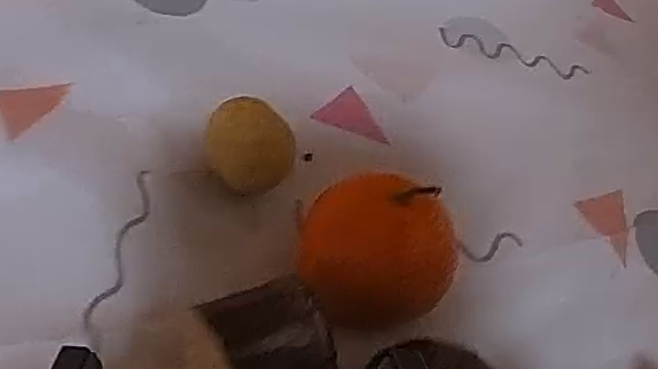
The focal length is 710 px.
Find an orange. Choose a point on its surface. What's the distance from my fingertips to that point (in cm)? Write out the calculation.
Where the fingertips would meet: at (233, 360), depth ≈ 13.1 cm
Orange: at (378, 245), depth ≈ 15.7 cm
Ahead = object depth - fingertip depth = 15.7 - 13.1 = 2.6 cm
Right of the fingertips ≈ 3.3 cm
Down from the fingertips ≈ -1.9 cm
Distance = sqrt(ahead^2 + right^2 + down^2) = sqrt(2.6^2 + 3.3^2 + (-1.9)^2) = 4.6 cm
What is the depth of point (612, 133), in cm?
24.3
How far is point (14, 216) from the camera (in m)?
0.178
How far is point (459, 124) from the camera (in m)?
0.232
